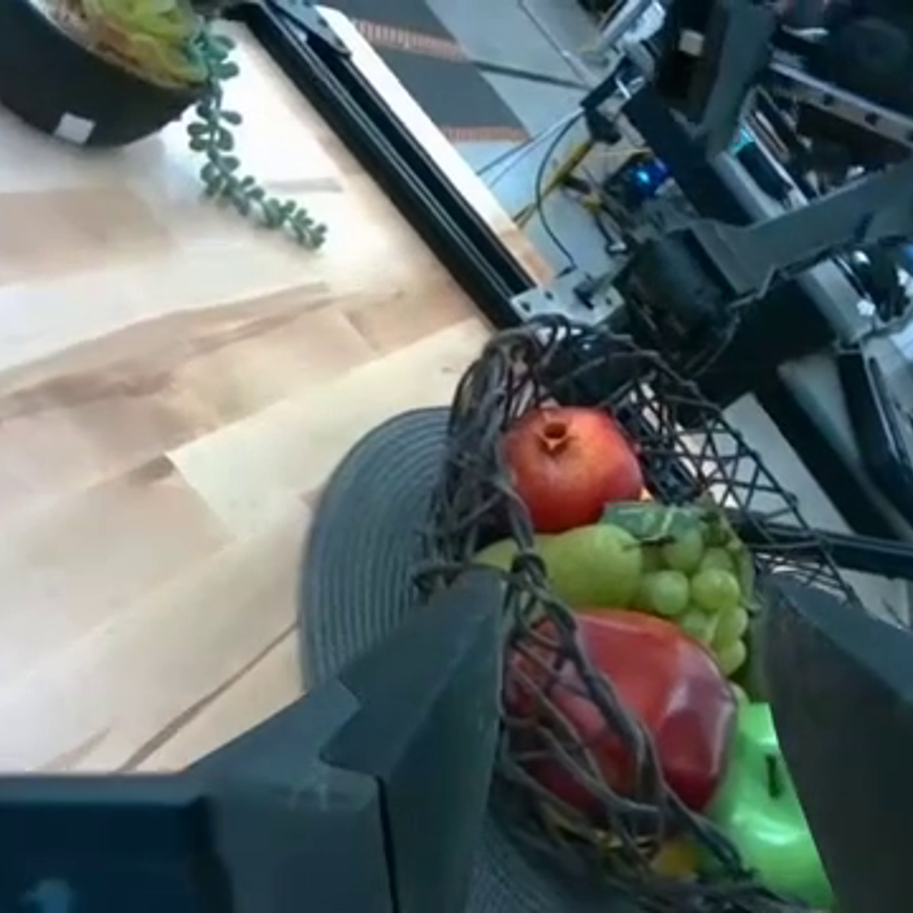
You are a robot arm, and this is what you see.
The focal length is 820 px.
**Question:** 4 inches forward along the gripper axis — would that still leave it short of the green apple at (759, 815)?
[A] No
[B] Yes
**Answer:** B

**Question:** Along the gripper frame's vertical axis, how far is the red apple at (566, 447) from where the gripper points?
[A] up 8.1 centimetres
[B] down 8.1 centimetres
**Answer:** B

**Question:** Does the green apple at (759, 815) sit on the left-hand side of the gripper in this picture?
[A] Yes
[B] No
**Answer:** B

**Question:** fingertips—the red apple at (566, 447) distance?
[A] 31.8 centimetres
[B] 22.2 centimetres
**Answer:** A

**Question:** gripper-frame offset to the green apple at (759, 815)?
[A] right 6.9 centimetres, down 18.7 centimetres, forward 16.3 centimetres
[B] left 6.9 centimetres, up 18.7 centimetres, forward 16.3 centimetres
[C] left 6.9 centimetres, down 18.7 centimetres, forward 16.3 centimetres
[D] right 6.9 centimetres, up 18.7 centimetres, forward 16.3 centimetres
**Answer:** A

